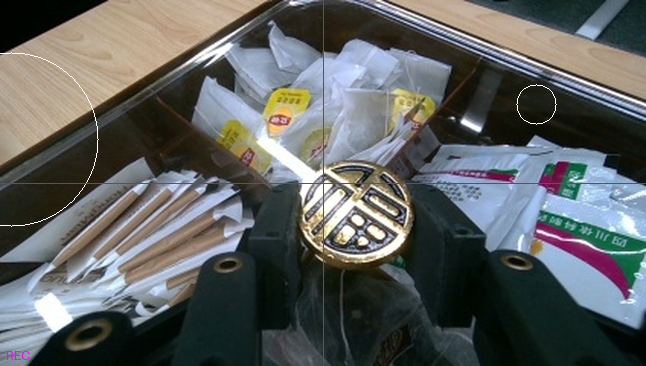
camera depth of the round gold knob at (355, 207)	8.9 centimetres.
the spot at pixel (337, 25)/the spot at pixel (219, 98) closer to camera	The spot at pixel (219, 98).
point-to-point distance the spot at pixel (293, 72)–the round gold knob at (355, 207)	13.3 centimetres.
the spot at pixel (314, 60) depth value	21.1 centimetres.
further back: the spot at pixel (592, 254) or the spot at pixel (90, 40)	The spot at pixel (90, 40).
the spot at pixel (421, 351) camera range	10.2 centimetres.
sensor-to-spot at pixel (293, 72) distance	19.7 centimetres.
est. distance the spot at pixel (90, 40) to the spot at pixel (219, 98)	21.8 centimetres.
